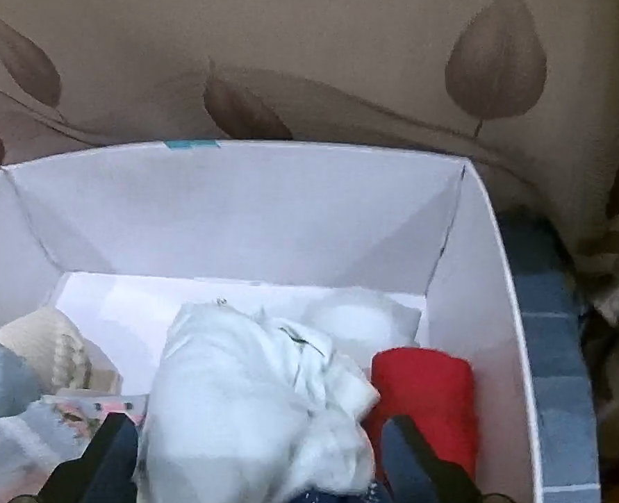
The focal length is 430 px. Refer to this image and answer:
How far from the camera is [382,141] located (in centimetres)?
24.1

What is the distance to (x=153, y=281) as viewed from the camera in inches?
11.43

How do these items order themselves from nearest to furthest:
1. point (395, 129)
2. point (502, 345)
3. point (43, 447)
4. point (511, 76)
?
point (43, 447) < point (502, 345) < point (511, 76) < point (395, 129)

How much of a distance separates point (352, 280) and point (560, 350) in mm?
153

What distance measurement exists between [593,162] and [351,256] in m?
0.17

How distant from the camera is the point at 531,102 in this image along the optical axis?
7.52 inches

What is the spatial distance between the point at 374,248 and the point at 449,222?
0.05 metres

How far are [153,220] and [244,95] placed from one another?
3.75 inches

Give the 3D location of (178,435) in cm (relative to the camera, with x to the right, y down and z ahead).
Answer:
(-3.6, 5.1, 10.8)

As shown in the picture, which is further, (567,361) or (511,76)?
(567,361)

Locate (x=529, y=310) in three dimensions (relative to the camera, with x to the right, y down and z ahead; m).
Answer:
(0.156, 0.037, 0.273)

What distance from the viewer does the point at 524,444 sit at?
0.367 feet

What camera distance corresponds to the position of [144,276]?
293 mm

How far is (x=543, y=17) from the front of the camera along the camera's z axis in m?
0.15

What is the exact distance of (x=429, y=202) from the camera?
22.5 centimetres

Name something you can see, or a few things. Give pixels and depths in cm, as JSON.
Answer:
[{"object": "white box", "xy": [233, 212], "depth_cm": 24.5}, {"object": "leaf-print curtain", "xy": [261, 11], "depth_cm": 18.2}, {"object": "red roll", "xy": [424, 400], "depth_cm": 14.5}, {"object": "cream knit", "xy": [53, 344], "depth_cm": 19.7}]

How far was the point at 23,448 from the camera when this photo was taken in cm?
10.4
